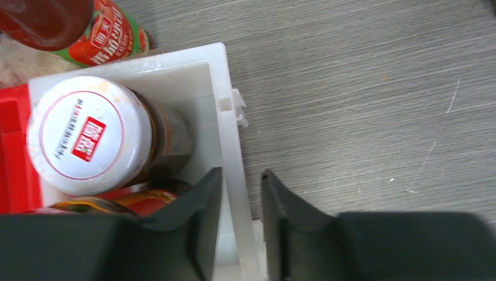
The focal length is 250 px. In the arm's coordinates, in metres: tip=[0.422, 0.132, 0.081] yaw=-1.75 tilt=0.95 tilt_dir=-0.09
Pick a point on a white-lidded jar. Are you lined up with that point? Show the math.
White-lidded jar: at (104, 134)
Spot straight below the gripper: (239, 174)
Error right in the image ≈ -0.062 m
Error up in the image ≈ 0.020 m
Image right, in the arm's axes = (cos(yaw), sin(yaw)) = (cos(-1.75), sin(-1.75)) = (-0.178, -0.984)
Image up, in the arm's axes = (-sin(yaw), cos(yaw)) = (0.984, -0.178)
Move = error right * image right + error up * image up = -0.062 * (-0.178, -0.984) + 0.020 * (0.984, -0.178) = (0.031, 0.057) m
New position = tip + move = (0.422, 0.132) + (0.031, 0.057) = (0.453, 0.189) m
Distance to move = sqrt(0.031^2 + 0.057^2) = 0.065 m
Lined up (within 0.02 m)? 0.065 >= 0.02, so no
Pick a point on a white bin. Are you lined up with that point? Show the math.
White bin: at (181, 77)
Spot straight below the gripper: (239, 174)
Error right in the image ≈ -0.035 m
Error up in the image ≈ 0.058 m
Image right, in the arm's axes = (cos(yaw), sin(yaw)) = (cos(-1.75), sin(-1.75)) = (-0.178, -0.984)
Image up, in the arm's axes = (-sin(yaw), cos(yaw)) = (0.984, -0.178)
Move = error right * image right + error up * image up = -0.035 * (-0.178, -0.984) + 0.058 * (0.984, -0.178) = (0.063, 0.024) m
New position = tip + move = (0.422, 0.132) + (0.063, 0.024) = (0.485, 0.156) m
Distance to move = sqrt(0.063^2 + 0.024^2) = 0.067 m
Lined up (within 0.02 m)? 0.067 >= 0.02, so no
